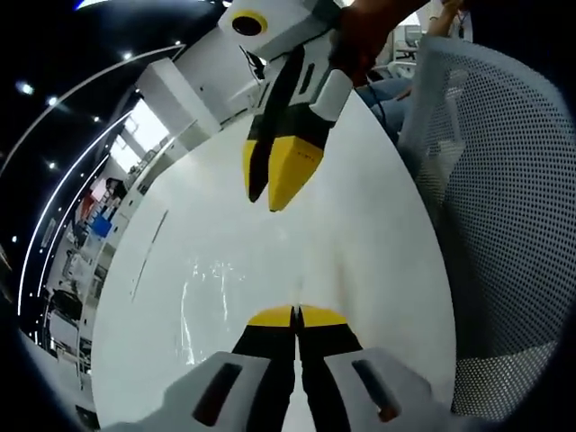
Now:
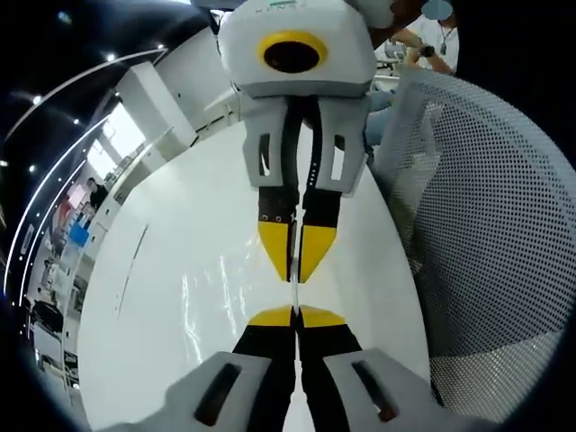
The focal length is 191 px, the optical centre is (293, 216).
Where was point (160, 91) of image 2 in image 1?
[181, 85]
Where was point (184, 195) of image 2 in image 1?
[204, 181]
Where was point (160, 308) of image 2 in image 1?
[173, 292]
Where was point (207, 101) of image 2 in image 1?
[230, 93]
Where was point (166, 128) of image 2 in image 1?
[190, 121]
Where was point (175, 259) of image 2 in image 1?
[192, 243]
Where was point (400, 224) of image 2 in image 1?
[430, 207]
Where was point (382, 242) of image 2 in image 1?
[411, 224]
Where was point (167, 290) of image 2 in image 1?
[181, 273]
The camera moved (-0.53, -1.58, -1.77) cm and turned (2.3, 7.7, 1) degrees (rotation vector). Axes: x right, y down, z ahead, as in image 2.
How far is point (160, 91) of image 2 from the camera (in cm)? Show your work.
In image 1: (181, 85)
Lens distortion: too large to triangulate
Depth by eye ≈ 256.3 cm
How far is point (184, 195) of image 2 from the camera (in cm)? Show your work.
In image 1: (204, 181)
Lens distortion: too large to triangulate
Depth by eye ≈ 44.7 cm
